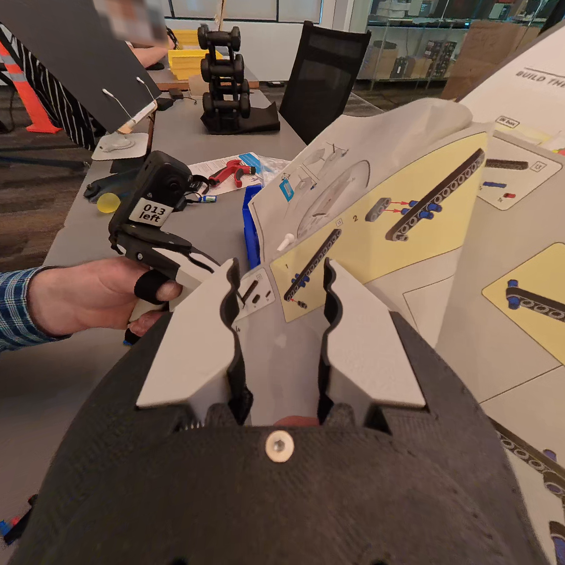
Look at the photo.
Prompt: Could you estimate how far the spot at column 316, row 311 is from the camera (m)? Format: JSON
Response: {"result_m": 0.160}

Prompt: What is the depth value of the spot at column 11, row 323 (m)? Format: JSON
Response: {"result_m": 0.234}

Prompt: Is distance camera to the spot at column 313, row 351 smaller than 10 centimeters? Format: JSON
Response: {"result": false}

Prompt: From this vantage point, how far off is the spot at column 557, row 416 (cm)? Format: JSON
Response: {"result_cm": 10.0}

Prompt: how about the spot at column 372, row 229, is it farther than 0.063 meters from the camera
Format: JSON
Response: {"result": true}

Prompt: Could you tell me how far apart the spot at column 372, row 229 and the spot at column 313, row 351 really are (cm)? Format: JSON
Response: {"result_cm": 8.6}

